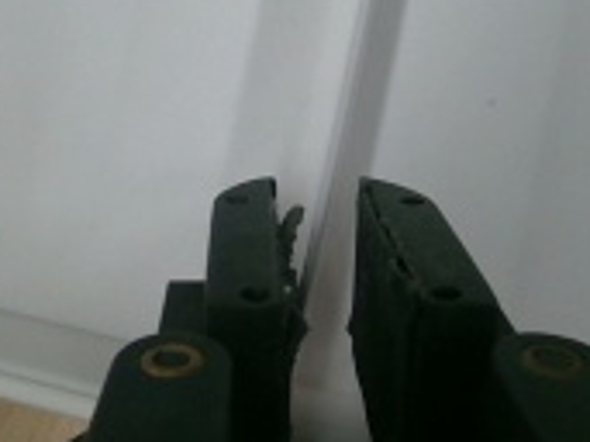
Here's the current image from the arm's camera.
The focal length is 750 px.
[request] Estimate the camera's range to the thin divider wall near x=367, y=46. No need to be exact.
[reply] 19 centimetres.
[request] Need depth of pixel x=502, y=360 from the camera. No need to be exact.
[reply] 7 centimetres.
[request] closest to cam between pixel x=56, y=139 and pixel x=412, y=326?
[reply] Pixel x=412, y=326.
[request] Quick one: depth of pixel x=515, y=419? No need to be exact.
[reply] 7 centimetres.
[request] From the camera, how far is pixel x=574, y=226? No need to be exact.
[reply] 19 centimetres.
